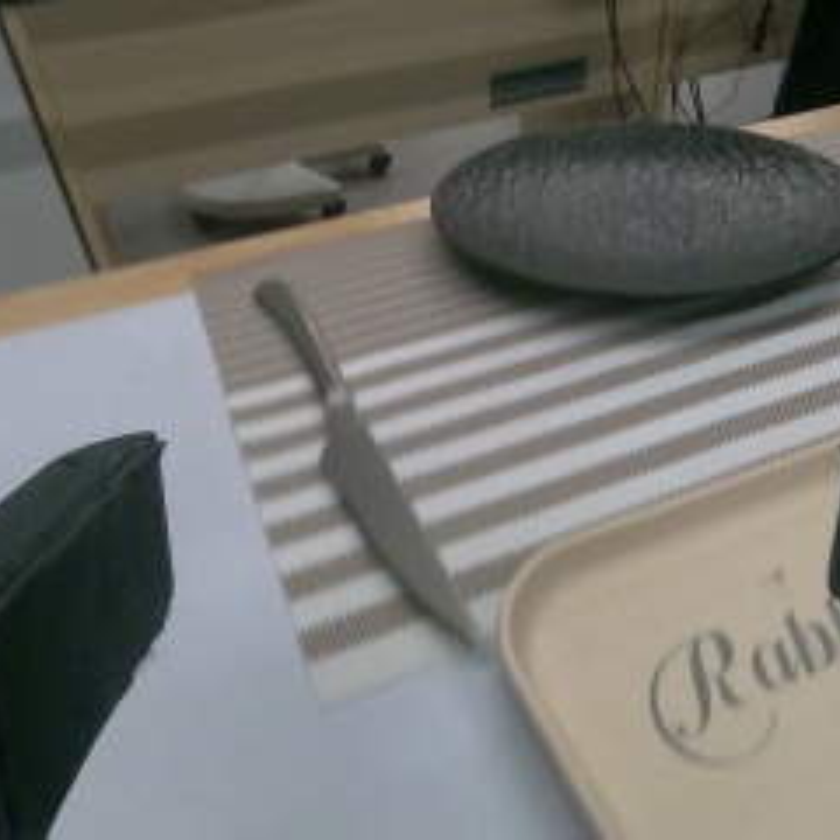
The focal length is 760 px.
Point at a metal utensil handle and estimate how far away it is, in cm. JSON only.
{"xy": [274, 292], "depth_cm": 36.0}
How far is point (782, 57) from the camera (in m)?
1.625
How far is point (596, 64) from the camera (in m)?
1.511
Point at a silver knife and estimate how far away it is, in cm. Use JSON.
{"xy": [358, 467], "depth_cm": 26.2}
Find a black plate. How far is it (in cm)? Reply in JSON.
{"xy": [631, 208], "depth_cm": 39.5}
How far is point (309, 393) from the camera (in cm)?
30.4
